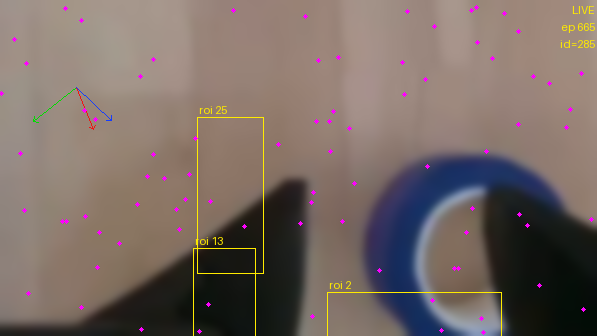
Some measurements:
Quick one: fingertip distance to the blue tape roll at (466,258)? 9.1cm
